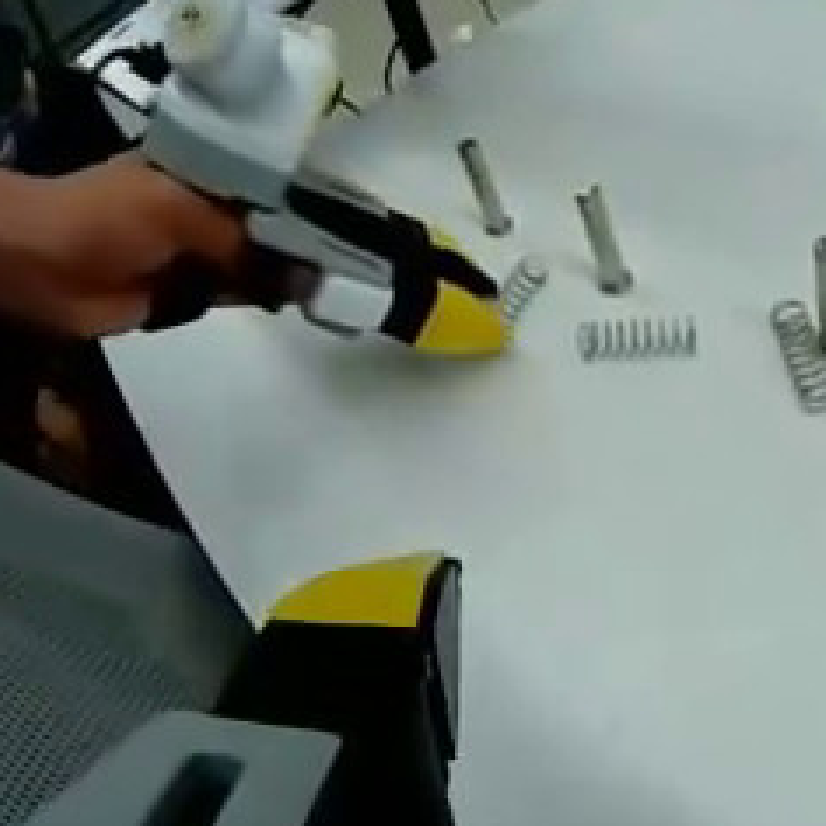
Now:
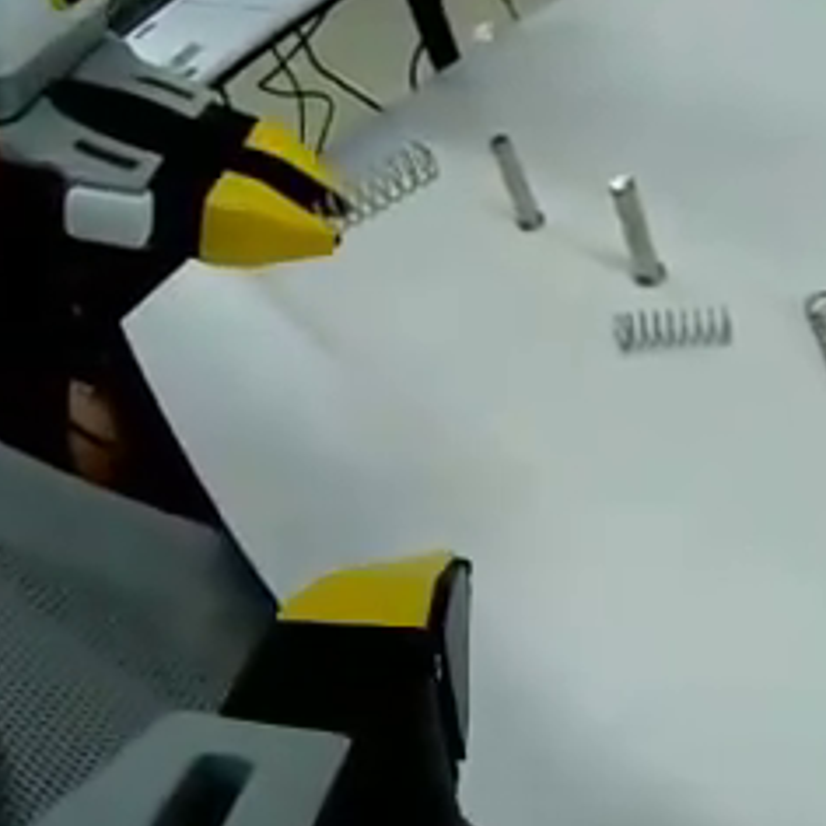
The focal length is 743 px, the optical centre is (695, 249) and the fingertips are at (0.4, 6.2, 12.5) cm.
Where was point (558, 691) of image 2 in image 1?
[548, 696]
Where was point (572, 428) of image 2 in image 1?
[537, 437]
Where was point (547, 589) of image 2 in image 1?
[528, 597]
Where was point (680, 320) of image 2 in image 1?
[645, 329]
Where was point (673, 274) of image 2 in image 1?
[639, 282]
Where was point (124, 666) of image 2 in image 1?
[89, 672]
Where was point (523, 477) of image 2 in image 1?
[493, 484]
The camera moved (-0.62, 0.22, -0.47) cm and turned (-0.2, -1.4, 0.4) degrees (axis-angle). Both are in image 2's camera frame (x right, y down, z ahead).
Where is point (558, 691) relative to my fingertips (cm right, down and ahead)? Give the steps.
In image 1: (548, 696)
Lens distortion: too large to triangulate
Depth by eye ≈ 21.5 cm
Right of the camera ≈ -4.6 cm
Down from the camera ≈ 14.9 cm
Offset = (right, down, depth) − fingertips = (-4.6, 14.9, 21.5) − (0.4, 6.2, 12.5) = (-5.0, 8.7, 9.0) cm
Would closing now pinch that exact spot? no
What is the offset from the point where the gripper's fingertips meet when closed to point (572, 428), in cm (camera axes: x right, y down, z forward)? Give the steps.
In image 1: (537, 437)
Lens distortion: too large to triangulate
Depth by eye ≈ 30.4 cm
Right of the camera ≈ -5.2 cm
Down from the camera ≈ 7.6 cm
Offset = (right, down, depth) − fingertips = (-5.2, 7.6, 30.4) − (0.4, 6.2, 12.5) = (-5.6, 1.4, 17.9) cm
Would closing now pinch that exact spot? no
